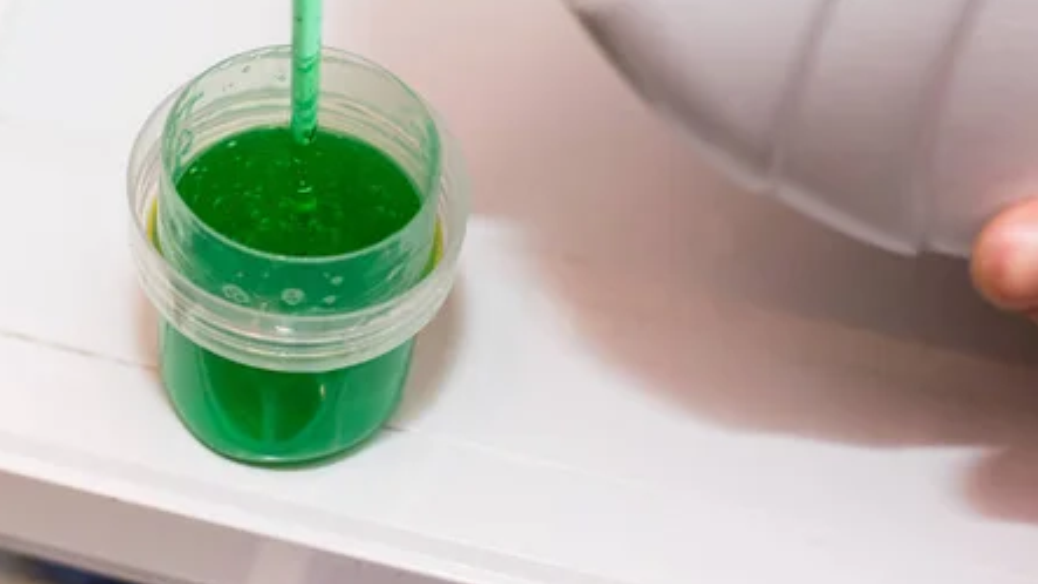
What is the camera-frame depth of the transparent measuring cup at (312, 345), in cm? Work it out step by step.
Edge pixels: (283, 46), (283, 463)
Physical size parallel to the image plane ≈ 11.6 cm
Size in pixels = 463 − 46 = 417 px
Focal length ≈ 1530 px
Depth = focal length × physical size / size in pixels = 1530 × 11.6 / 417 = 42.6 cm
